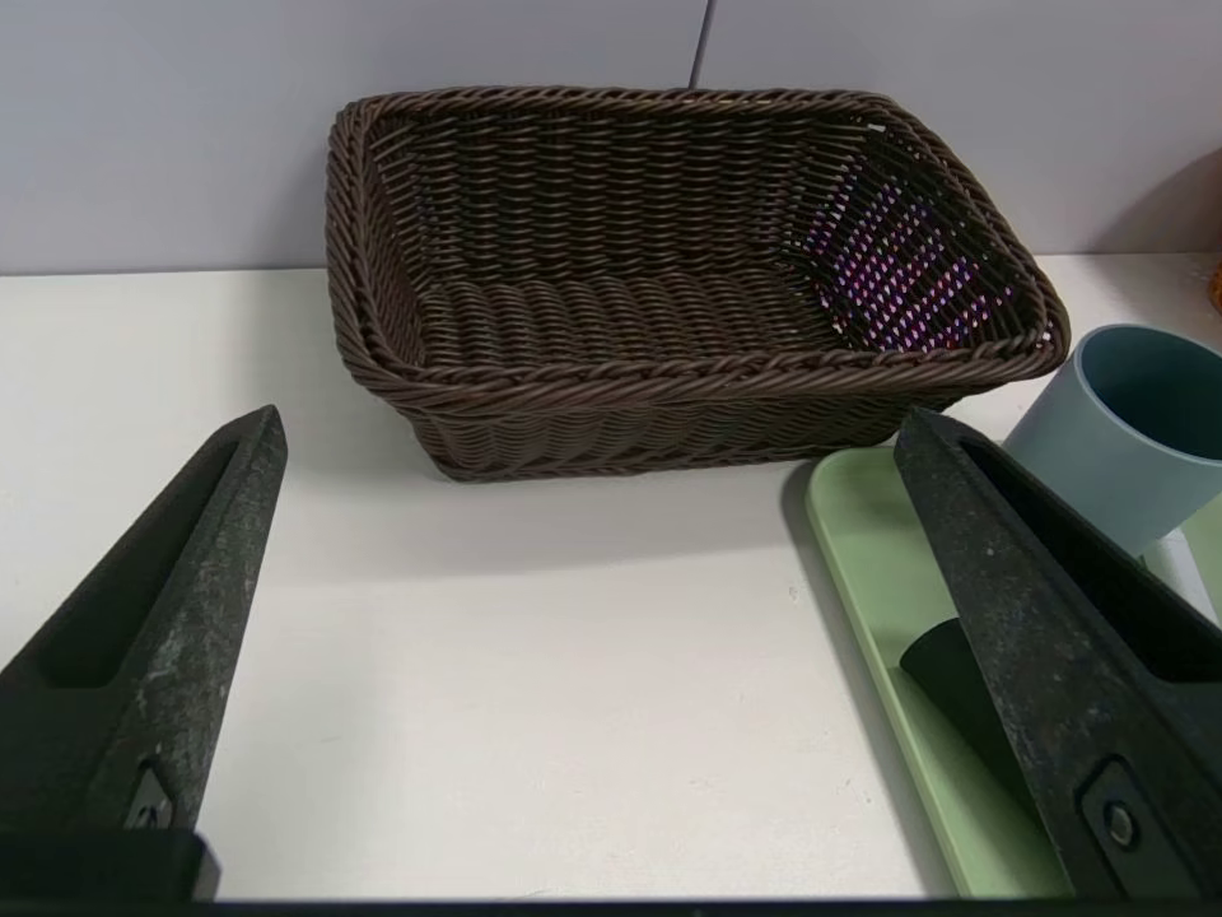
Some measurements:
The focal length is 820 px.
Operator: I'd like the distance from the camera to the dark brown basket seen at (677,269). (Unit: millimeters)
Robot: 473
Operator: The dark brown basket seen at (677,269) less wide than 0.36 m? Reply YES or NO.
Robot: YES.
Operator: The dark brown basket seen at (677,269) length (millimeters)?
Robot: 297
